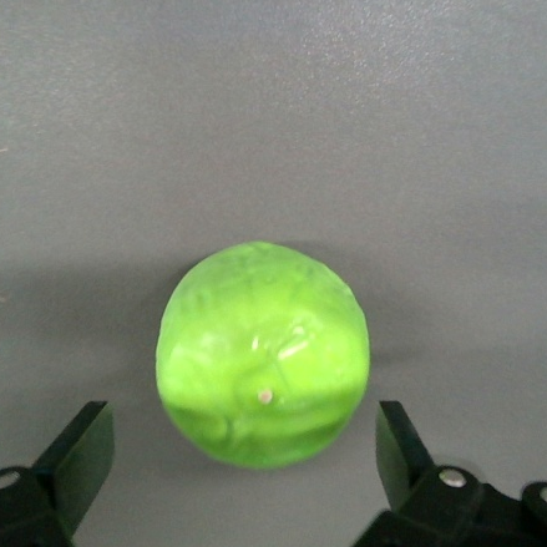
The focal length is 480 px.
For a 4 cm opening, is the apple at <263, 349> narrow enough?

no

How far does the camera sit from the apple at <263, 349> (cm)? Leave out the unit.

13.2

